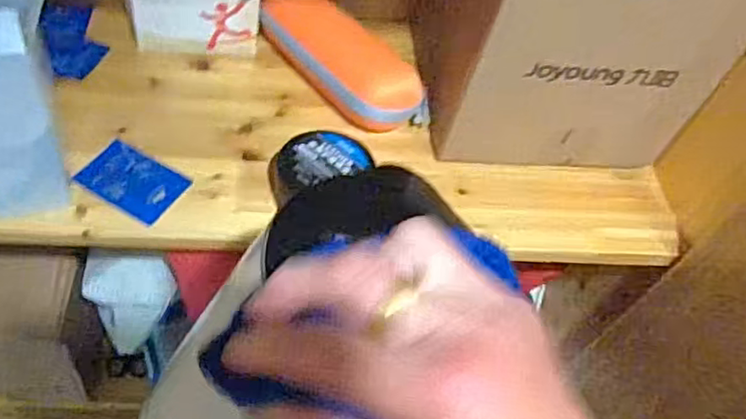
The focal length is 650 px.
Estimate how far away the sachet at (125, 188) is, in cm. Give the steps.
Opposite edges: (91, 159), (172, 206)
Actual span ≈ 8.1 cm
Span in the image = sqrt((172 - 91)^2 + (206 - 159)^2) = 94 px
Depth = focal length * actual span / span in the image = 650 * 8.1 / 94 = 56.0 cm
